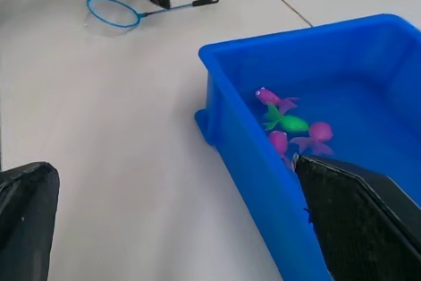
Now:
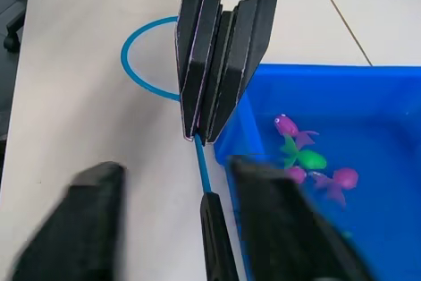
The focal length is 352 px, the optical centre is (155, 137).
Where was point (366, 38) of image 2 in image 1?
[316, 18]
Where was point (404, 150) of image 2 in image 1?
[378, 97]
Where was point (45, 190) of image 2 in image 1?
hidden
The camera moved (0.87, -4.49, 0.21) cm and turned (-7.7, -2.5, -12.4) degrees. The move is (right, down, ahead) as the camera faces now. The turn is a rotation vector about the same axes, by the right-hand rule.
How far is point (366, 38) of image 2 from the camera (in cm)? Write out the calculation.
In image 1: (316, 18)
Lens distortion: small
Corrected for the turn = (316, 18) rotated by (7.7, 2.5, 12.4) degrees = (373, 2)
Parallax in y = 2 - 38 = -36 px
Pixels from centre = 2 - 137 = -135 px
Depth = (focal length * move down - pixels from centre * move ahead) / parallax = (352 * (-4.49) - (-135) * 0.21) / (-36) = (-1580.48 - (-28.35)) / (-36) = -1552.13 / (-36) = 43.1 cm
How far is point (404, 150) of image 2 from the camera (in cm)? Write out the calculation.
In image 1: (378, 97)
Lens distortion: small
Corrected for the turn = (378, 97) rotated by (7.7, 2.5, 12.4) degrees = (413, 100)
Parallax in y = 100 - 150 = -50 px
Pixels from centre = 100 - 137 = -37 px
Depth = (focal length * move down - pixels from centre * move ahead) / parallax = (352 * (-4.49) - (-37) * 0.21) / (-50) = (-1580.48 - (-7.77)) / (-50) = -1572.71 / (-50) = 31.5 cm
